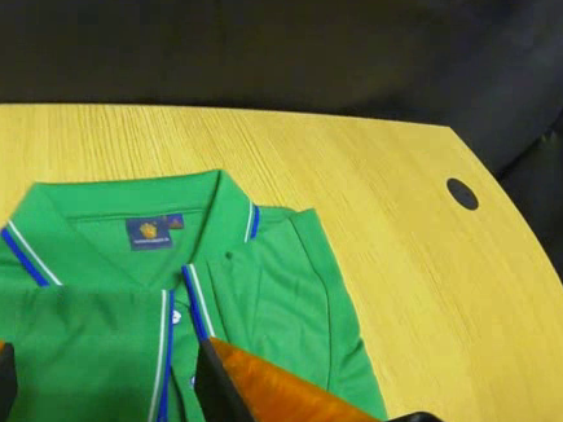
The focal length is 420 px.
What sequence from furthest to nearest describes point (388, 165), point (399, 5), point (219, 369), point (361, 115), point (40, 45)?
point (361, 115) → point (388, 165) → point (399, 5) → point (40, 45) → point (219, 369)

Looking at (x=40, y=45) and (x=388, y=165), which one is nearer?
(x=40, y=45)

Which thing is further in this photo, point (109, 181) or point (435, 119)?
point (435, 119)

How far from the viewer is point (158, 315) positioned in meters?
0.21

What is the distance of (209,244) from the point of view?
253 mm

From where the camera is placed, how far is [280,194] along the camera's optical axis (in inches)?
12.69

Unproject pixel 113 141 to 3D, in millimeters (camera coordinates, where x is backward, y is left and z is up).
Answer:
(-292, 126, 61)

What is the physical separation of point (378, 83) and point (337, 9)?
13.4 centimetres

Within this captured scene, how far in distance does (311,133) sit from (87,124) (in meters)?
0.22

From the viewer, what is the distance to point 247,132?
0.36 meters

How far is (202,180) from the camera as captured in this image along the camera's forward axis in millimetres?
289

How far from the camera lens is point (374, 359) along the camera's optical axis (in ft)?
0.84

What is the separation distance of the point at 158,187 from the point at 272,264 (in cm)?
9.7

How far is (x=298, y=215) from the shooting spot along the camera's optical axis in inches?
12.07

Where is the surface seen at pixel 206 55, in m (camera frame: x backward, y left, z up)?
(-0.330, 0.057, 0.152)

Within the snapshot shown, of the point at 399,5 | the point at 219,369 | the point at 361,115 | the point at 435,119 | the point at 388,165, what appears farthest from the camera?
the point at 435,119

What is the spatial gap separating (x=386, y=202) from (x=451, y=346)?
0.16m

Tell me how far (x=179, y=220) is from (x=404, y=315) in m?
0.18

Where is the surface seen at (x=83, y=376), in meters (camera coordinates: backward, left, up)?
(-0.173, 0.090, -0.095)

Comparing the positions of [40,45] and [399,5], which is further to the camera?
[399,5]

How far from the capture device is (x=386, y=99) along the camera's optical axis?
1.612 feet

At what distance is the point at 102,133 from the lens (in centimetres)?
29.3

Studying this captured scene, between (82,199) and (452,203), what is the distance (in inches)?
14.78
